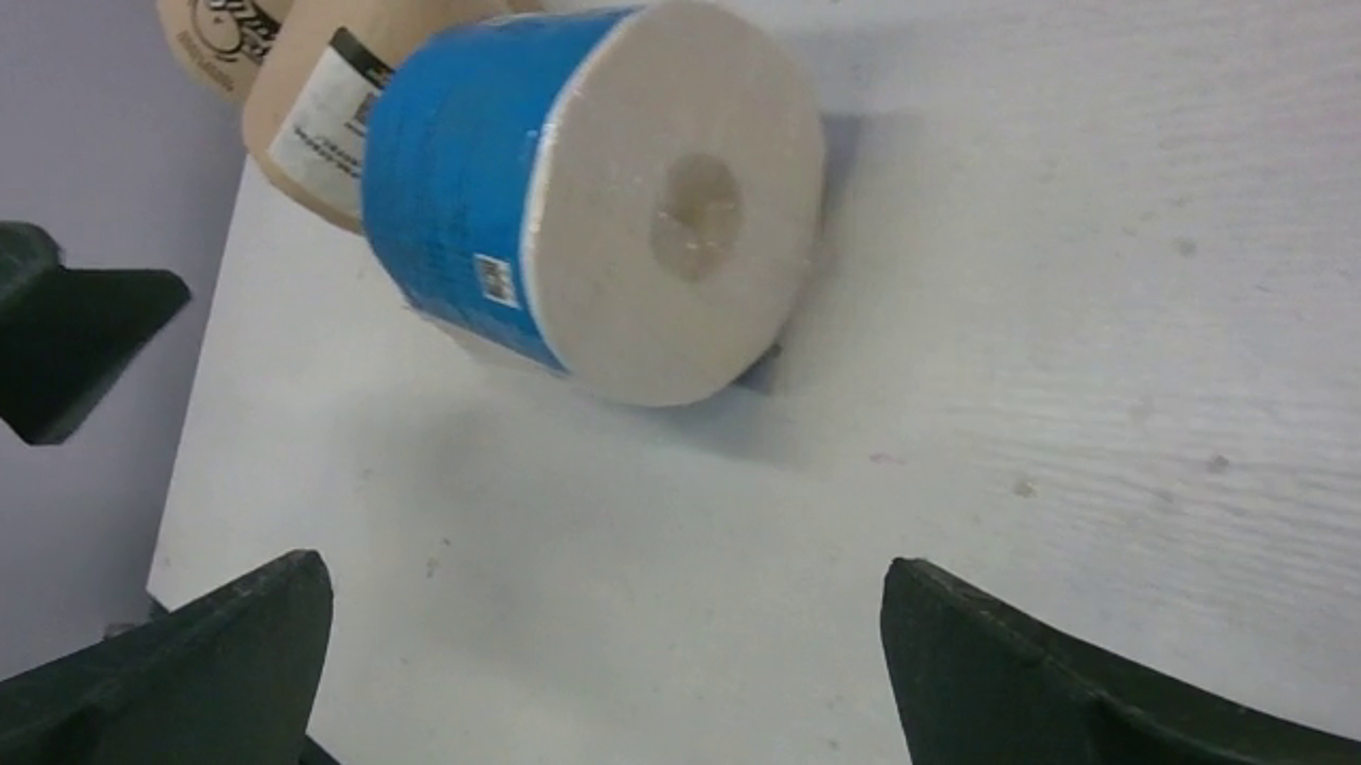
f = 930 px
Figure out the length of the roll at x=595, y=182. The estimated length of the roll at x=595, y=182 is 14.2 cm.
How far should the jaws open to grab the roll at x=595, y=182? The roll at x=595, y=182 has a width of 9.7 cm.
